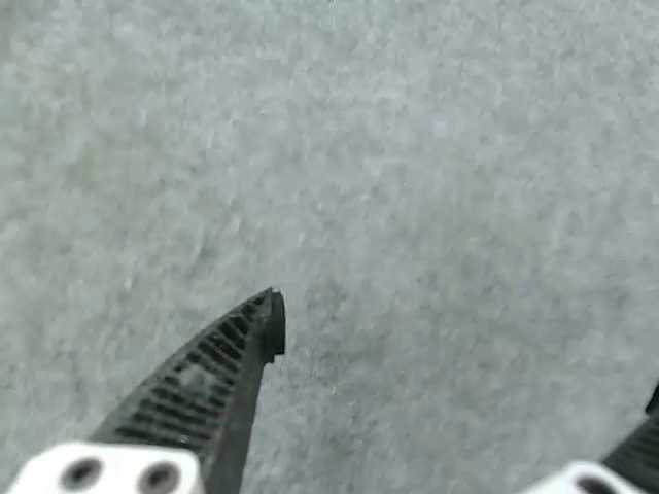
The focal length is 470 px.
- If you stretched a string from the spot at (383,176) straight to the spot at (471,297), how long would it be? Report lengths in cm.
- Roughly 6.4 cm.
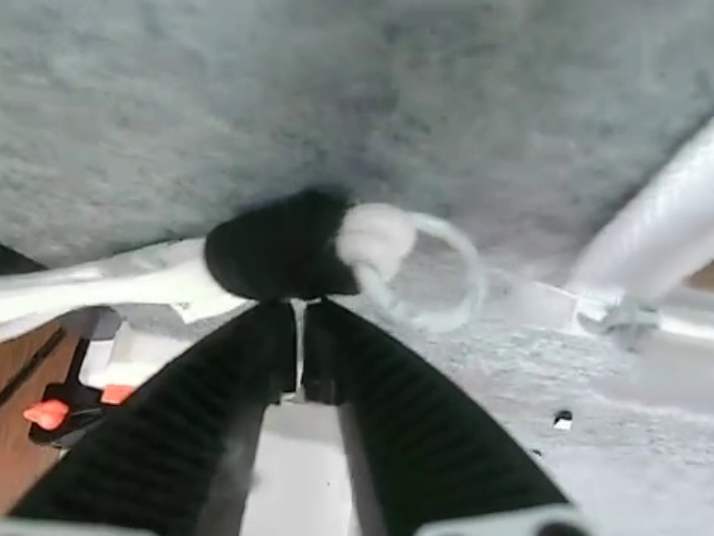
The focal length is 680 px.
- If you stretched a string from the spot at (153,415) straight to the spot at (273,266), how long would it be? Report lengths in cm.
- Roughly 3.5 cm.
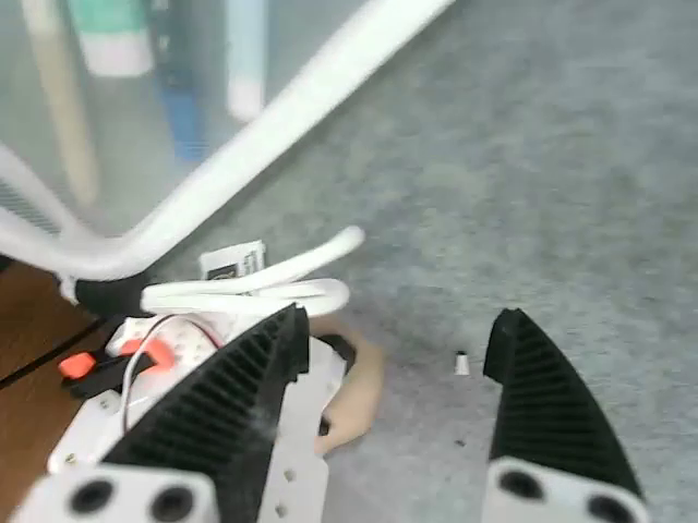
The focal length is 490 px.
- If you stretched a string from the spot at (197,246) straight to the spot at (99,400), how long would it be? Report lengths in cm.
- Roughly 8.8 cm.
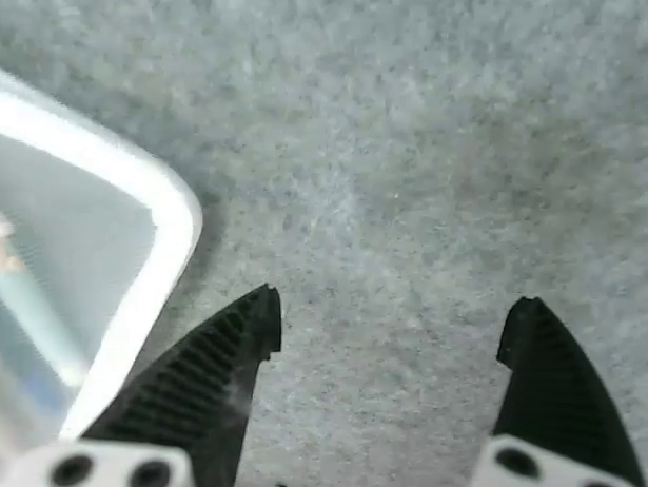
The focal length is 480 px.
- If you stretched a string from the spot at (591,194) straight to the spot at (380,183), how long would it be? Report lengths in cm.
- Roughly 5.9 cm.
